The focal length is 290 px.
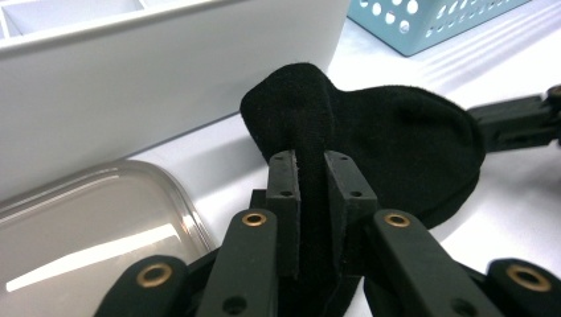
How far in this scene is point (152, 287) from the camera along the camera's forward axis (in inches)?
2.07

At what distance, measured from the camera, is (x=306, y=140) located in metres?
0.102

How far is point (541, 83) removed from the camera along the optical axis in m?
0.236

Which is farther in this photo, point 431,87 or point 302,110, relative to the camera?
point 431,87

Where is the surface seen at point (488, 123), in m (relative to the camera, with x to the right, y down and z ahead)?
(0.106, -0.018, 0.145)

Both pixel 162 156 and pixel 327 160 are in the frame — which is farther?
pixel 162 156

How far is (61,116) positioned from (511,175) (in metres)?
0.246

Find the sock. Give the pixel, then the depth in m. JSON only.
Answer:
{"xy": [402, 139], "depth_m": 0.142}

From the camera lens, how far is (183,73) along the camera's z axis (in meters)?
0.136

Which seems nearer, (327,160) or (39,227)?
(327,160)

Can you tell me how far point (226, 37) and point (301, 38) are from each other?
0.049 m

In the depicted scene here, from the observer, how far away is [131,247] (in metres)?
0.133

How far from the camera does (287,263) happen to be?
77 mm

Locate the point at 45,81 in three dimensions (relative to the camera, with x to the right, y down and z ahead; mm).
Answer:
(-87, -29, 105)

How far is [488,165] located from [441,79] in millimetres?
81

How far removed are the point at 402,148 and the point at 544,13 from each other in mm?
310

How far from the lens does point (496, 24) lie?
0.283 m

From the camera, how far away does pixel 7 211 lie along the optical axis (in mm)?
136
